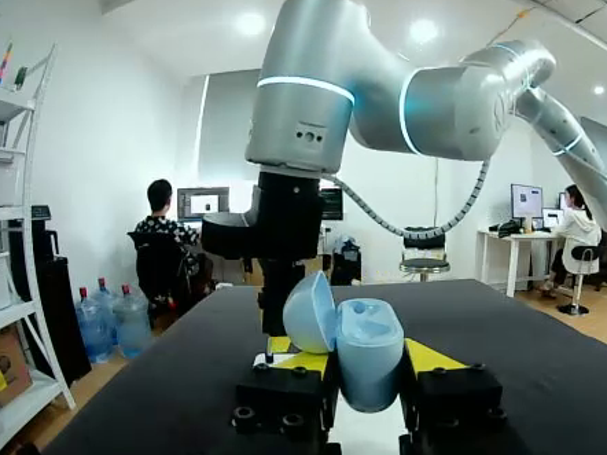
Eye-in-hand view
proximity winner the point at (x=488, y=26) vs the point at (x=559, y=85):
point at (x=488, y=26)
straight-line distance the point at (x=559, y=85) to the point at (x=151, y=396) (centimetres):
382.7
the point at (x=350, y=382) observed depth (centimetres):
9.8
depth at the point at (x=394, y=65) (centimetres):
25.5
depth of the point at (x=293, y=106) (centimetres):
22.9
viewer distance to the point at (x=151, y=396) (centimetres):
25.4
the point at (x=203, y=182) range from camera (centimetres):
309.2
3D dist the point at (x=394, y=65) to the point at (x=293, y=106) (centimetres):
12.3
